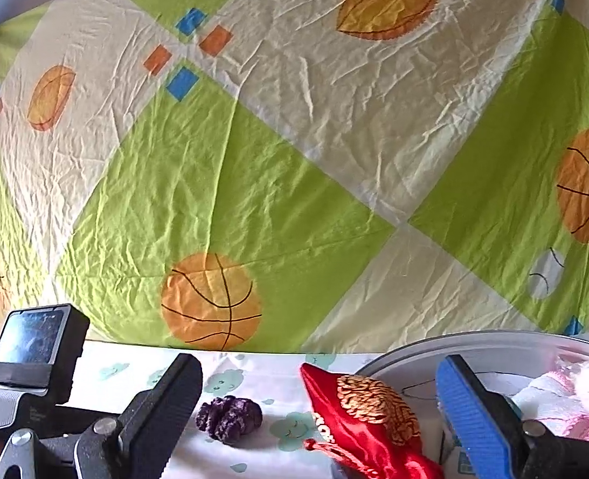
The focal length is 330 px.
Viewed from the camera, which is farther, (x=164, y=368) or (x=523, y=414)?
(x=164, y=368)

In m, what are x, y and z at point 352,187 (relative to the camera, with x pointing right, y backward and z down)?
(0.066, -0.371, -0.060)

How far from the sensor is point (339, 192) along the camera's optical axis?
0.37 meters

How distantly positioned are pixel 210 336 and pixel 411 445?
1.176 feet

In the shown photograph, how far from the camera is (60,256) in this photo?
45.7 centimetres

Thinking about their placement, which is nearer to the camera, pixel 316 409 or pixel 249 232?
pixel 316 409

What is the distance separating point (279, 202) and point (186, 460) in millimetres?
288

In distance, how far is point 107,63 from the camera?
1.329 ft

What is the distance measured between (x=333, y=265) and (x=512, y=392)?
25.2 cm

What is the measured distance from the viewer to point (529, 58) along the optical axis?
0.30 meters

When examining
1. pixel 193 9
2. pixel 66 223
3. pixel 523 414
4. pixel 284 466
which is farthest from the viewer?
pixel 66 223

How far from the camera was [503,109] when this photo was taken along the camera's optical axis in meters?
0.33

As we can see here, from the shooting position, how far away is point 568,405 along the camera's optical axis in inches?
5.56

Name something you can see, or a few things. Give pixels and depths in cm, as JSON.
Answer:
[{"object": "red pouch", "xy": [368, 430], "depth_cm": 13.7}]

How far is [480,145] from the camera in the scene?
1.123 ft

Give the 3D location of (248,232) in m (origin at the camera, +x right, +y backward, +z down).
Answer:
(-0.055, -0.394, -0.008)

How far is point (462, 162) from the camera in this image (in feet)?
1.15

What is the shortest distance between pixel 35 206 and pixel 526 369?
2.477 feet
